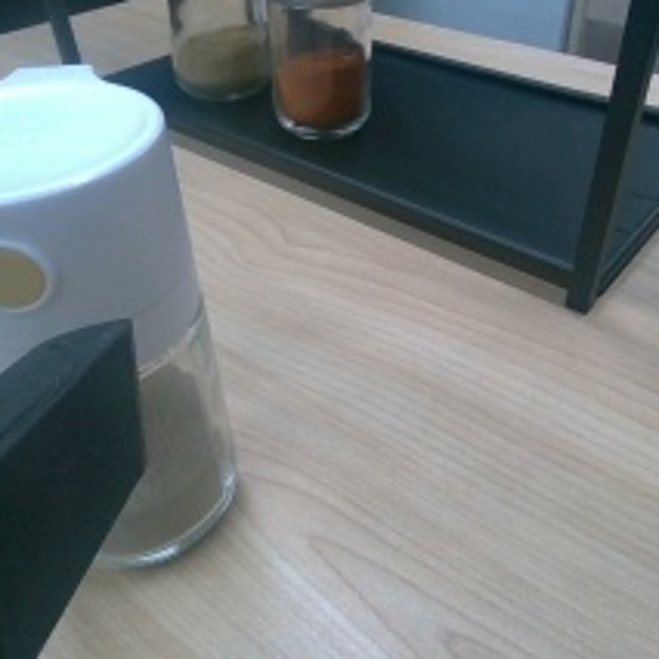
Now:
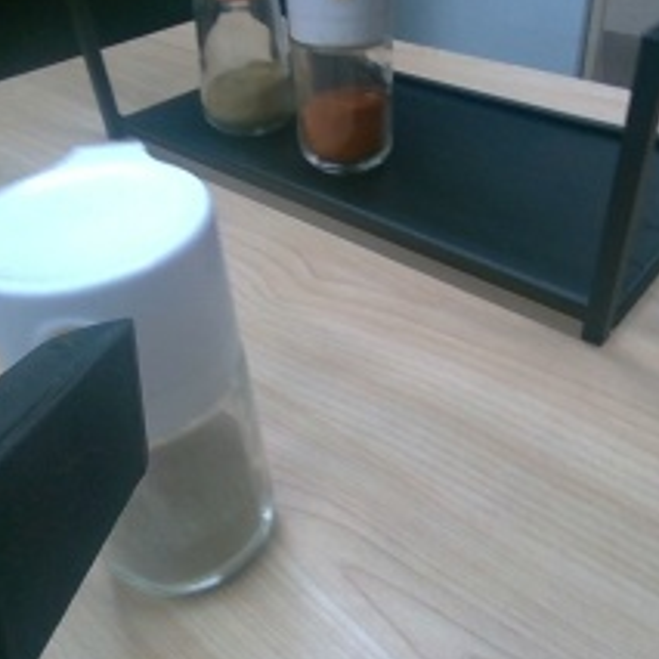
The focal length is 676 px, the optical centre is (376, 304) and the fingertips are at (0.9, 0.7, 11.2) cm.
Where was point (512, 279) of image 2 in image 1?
[494, 247]
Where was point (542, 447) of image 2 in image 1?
[525, 415]
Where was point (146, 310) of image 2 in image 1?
[85, 232]
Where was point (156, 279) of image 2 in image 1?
[96, 194]
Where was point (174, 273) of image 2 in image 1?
[118, 188]
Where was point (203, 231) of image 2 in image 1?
[153, 147]
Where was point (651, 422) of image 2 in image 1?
[638, 391]
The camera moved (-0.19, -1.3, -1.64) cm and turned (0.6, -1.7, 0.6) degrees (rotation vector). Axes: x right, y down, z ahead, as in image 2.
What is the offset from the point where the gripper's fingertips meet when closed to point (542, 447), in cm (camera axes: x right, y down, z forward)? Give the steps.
In image 1: (525, 415)
Lens distortion: small
Corrected for the turn = (525, 415) rotated by (-0.6, 1.7, -0.6) degrees = (548, 421)
Shift in y = 421 − 447 = -26 px
Pixels from centre = 421 − 304 = 117 px
Depth = (focal length × move down − pixels from centre × move ahead) / shift = (676 × (-1.3) − 117 × (-1.64)) / (-26) = (-878.8 − (-191.88)) / (-26) = -686.92 / (-26) = 26.4 cm
Right of the camera = (x − centre x) × depth / focal length = (542 − 376) × 26.4 / 676 = 6.5 cm
Down from the camera = (y − centre y) × depth / focal length = (447 − 304) × 26.4 / 676 = 5.6 cm
Offset = (right, down, depth) − fingertips = (6.5, 5.6, 26.4) − (0.9, 0.7, 11.2) = (5.6, 4.9, 15.2) cm
Between the fingers? no
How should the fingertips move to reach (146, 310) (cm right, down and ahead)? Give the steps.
In image 1: (85, 232)
Lens distortion: small
Corrected for the turn = (85, 232) rotated by (-0.6, 1.7, -0.6) degrees = (108, 243)
Shift in y = 243 − 310 = -67 px
Pixels from centre = 243 − 304 = -61 px
Depth = (focal length × move down − pixels from centre × move ahead) / shift = (676 × (-1.3) − (-61) × (-1.64)) / (-67) = (-878.8 − 100.04) / (-67) = -978.84 / (-67) = 14.6 cm
Right of the camera = (x − centre x) × depth / focal length = (146 − 376) × 14.6 / 676 = -5.0 cm
Down from the camera = (y − centre y) × depth / focal length = (310 − 304) × 14.6 / 676 = 0.1 cm
Offset = (right, down, depth) − fingertips = (-5.0, 0.1, 14.6) − (0.9, 0.7, 11.2) = (-5.9, -0.6, 3.4) cm
Between the fingers? no
